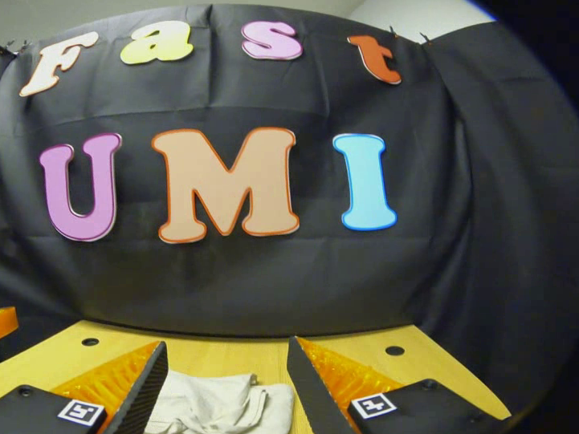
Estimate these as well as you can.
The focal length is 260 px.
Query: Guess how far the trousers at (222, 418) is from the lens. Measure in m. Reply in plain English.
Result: Roughly 0.298 m.
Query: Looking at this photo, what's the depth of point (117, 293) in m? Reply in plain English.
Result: That's 0.572 m.
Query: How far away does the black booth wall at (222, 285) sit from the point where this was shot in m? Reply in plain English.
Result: It's 0.621 m away.
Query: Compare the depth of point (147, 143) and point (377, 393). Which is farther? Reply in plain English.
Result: point (147, 143)
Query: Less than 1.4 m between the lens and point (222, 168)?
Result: yes
